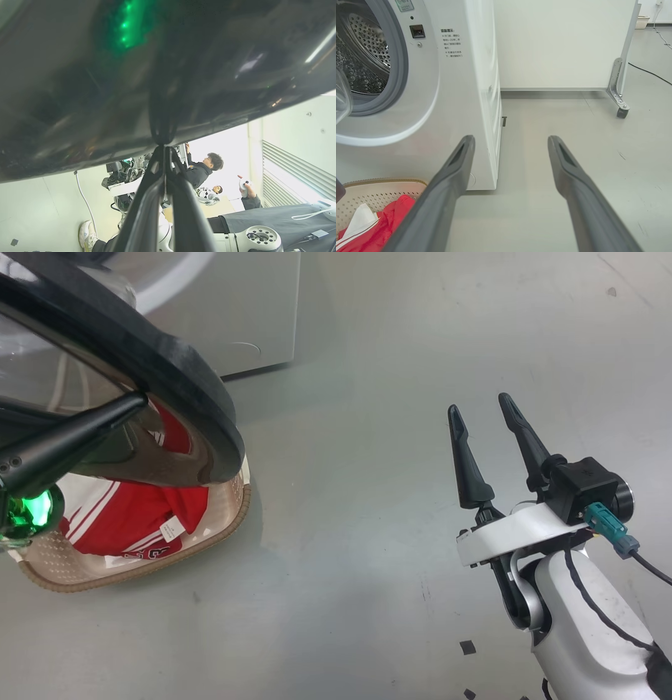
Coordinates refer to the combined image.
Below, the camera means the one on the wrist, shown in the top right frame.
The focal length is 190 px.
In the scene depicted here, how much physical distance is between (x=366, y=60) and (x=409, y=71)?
1.554 ft

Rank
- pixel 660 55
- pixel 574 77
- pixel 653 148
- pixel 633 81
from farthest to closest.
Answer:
pixel 660 55
pixel 633 81
pixel 574 77
pixel 653 148

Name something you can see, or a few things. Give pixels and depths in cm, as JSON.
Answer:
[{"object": "castor", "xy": [621, 112], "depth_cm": 81.1}]

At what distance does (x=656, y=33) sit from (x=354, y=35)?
2639 millimetres

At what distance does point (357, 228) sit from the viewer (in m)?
0.412

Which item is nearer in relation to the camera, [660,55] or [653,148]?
[653,148]

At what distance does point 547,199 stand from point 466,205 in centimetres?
22.7

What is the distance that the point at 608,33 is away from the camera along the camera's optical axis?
75.5cm

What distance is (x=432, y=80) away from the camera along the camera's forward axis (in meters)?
0.339

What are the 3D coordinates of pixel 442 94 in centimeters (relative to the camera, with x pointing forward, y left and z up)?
(33.8, 11.2, 5.8)

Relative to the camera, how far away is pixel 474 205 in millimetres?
521

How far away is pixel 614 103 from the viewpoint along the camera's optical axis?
3.054 feet

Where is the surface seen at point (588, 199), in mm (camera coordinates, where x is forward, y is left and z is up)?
(66, -30, -26)

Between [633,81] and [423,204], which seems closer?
[423,204]

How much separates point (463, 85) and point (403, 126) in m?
0.183

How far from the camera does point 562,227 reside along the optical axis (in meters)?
0.469

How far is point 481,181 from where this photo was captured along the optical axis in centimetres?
49.8

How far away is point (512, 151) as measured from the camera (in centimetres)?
68.6
